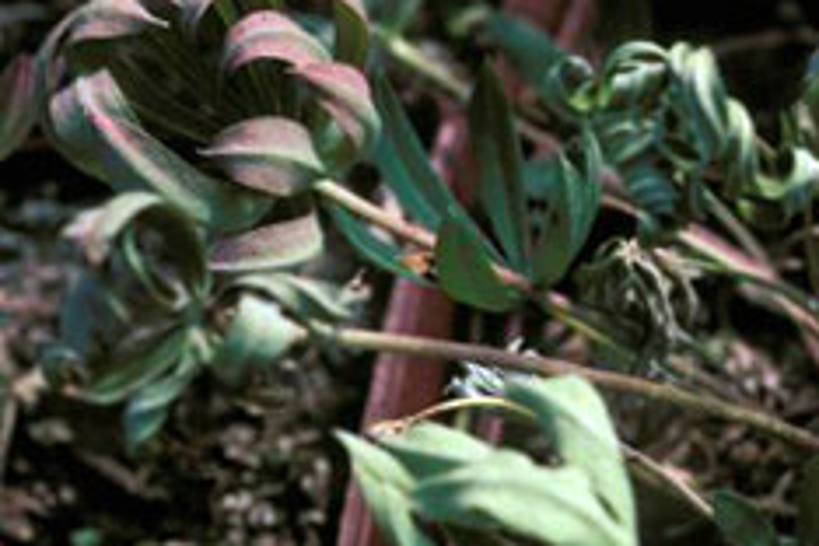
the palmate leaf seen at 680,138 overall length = 6.2 centimeters
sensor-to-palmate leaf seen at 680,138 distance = 64.7 centimeters
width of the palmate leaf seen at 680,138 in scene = 4.1 centimeters
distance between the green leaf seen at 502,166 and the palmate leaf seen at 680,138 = 5.9 centimeters
